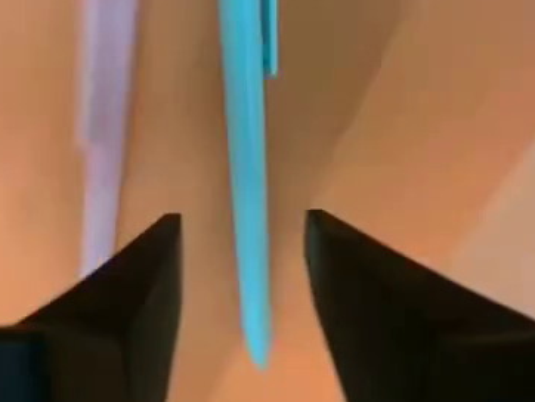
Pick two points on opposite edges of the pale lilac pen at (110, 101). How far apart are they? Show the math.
Physical size ≈ 1.3 cm
Opposite edges: (80, 100), (128, 102)
Size in pixels = √((128 - 80)² + (102 - 100)²) = 48 px
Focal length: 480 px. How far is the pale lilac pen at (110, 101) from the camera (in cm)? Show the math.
Depth = focal length × physical size / size in pixels = 480 × 1.3 / 48 = 13.0 cm
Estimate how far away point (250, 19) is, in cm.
10.5
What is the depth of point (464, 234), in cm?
13.6
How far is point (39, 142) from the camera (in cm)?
12.8
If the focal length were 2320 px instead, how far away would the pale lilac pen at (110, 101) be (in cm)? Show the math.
Depth = focal length × physical size / size in pixels = 2320 × 1.3 / 48 = 62.8 cm
